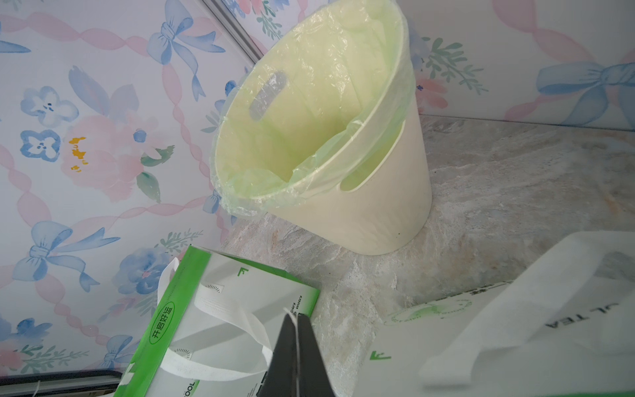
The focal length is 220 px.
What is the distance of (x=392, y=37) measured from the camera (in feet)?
0.738

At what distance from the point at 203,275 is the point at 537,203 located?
493 mm

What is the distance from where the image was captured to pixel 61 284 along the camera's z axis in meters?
0.543

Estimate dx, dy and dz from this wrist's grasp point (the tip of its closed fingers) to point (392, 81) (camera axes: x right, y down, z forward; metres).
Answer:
(0.071, -0.138, 0.083)

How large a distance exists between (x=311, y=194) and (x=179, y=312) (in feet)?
0.805

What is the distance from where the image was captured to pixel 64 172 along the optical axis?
19.19 inches

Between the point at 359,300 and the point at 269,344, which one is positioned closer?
the point at 269,344

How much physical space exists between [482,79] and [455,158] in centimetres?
12.4

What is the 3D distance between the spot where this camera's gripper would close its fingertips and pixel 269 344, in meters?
0.237

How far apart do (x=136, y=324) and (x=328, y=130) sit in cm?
79.6

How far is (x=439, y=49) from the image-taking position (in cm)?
36.8

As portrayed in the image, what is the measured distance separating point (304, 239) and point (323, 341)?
20.7 cm

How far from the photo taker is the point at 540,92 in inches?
13.28

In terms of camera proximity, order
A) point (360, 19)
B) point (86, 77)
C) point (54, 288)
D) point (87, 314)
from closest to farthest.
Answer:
point (360, 19) < point (86, 77) < point (54, 288) < point (87, 314)

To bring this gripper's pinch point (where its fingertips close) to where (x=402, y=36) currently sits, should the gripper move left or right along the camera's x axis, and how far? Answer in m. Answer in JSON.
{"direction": "right", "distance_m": 0.084}

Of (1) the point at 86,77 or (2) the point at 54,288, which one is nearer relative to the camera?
(1) the point at 86,77

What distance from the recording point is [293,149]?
42.5cm

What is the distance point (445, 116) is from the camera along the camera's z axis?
1.533 ft

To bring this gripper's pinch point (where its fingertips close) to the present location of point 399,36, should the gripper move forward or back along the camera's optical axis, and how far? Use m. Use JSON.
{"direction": "forward", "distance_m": 0.097}

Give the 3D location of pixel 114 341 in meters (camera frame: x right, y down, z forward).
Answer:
(-0.569, 0.401, 0.668)

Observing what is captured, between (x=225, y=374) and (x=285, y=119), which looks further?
(x=285, y=119)

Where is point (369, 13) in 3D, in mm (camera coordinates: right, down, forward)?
(76, -199, 256)

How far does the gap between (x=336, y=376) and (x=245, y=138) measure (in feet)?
1.340

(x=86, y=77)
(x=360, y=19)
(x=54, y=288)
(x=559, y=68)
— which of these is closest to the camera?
(x=360, y=19)

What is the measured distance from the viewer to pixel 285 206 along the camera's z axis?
0.727 ft

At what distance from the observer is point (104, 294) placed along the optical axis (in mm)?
610

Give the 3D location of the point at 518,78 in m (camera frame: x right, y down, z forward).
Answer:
(0.327, -0.171, 0.337)
